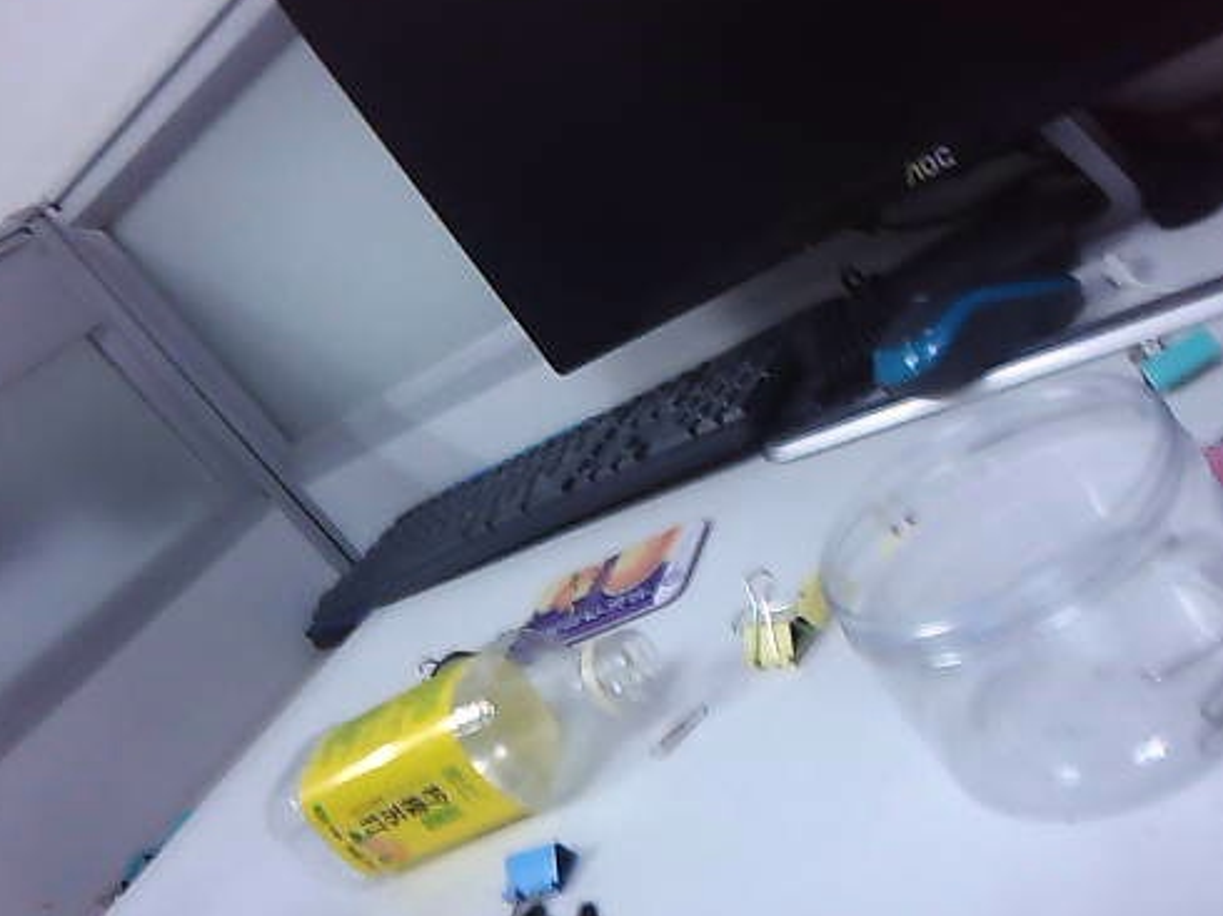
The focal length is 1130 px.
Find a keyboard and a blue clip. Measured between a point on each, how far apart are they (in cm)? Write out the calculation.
Keyboard: at (560, 482), depth ~ 70.8 cm
Blue clip: at (535, 872), depth ~ 39.5 cm
Gap in the image plane ~ 13.6 cm
Depth gap = 70.8 - 39.5 = 31.3 cm
Straight-line distance = sqrt(gap in the image plane**2 + depth gap**2) = sqrt(13.6**2 + 31.3**2) = 34.1 cm
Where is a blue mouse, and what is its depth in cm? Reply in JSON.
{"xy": [972, 318], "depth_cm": 48.6}
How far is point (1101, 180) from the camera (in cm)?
53.9
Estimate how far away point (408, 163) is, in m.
0.628
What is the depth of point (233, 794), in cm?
68.2
